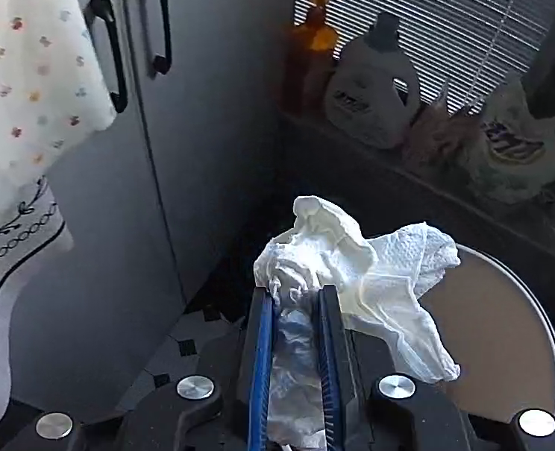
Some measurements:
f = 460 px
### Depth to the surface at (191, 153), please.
599 mm

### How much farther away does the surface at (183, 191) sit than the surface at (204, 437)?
567 mm

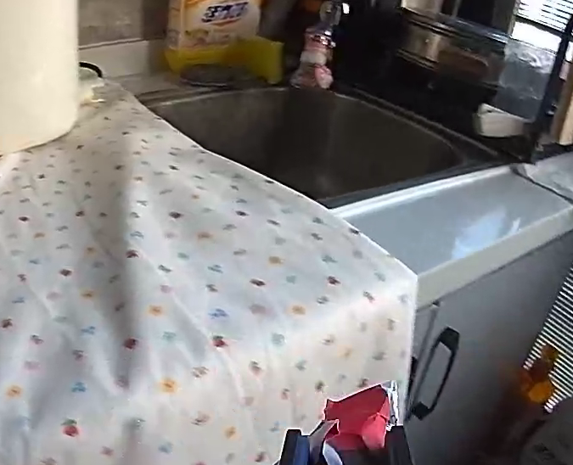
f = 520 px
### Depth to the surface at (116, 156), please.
422 mm

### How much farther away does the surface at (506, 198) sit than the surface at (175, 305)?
196 mm

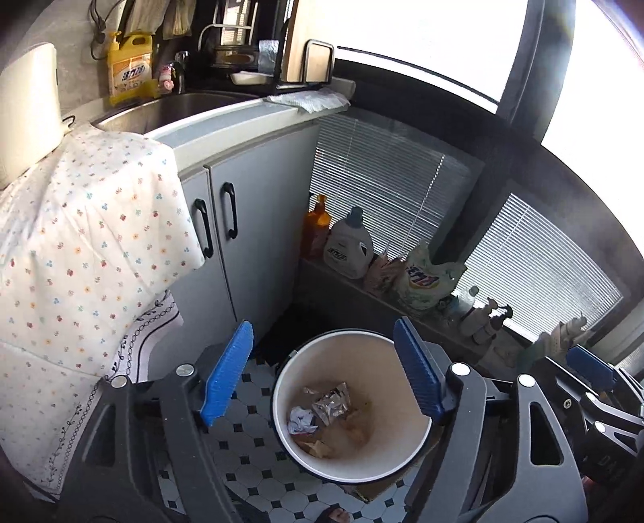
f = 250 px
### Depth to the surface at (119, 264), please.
215 mm

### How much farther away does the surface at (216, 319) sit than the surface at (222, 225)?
134 mm

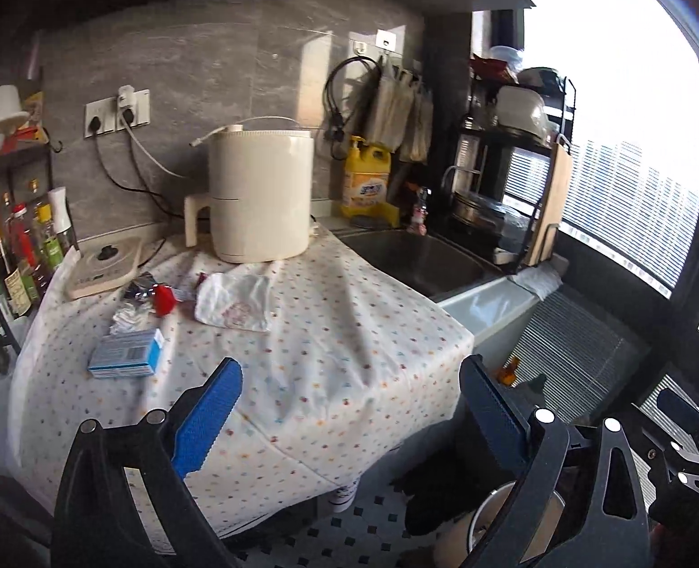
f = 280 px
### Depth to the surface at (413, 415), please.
375 mm

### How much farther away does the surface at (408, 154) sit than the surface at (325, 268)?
262 mm

